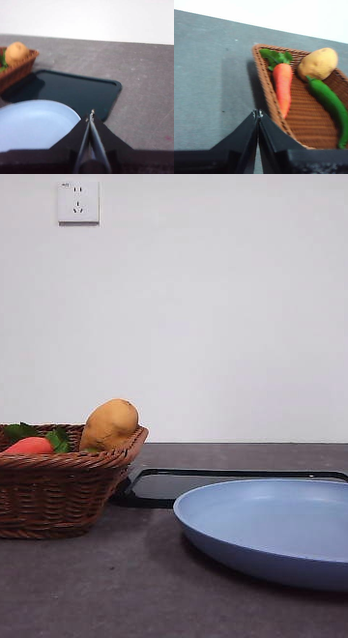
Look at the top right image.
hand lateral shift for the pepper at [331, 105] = 0.135 metres right.
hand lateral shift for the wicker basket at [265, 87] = 0.011 metres right.
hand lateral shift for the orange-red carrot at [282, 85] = 0.045 metres right.
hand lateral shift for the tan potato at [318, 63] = 0.126 metres right.
